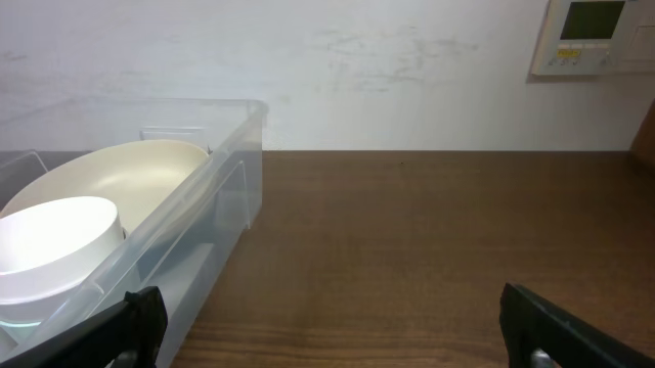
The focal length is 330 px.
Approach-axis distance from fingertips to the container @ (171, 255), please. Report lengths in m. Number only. 0.115
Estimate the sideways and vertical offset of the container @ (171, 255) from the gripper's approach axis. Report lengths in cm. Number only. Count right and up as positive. -10.7, -7.0
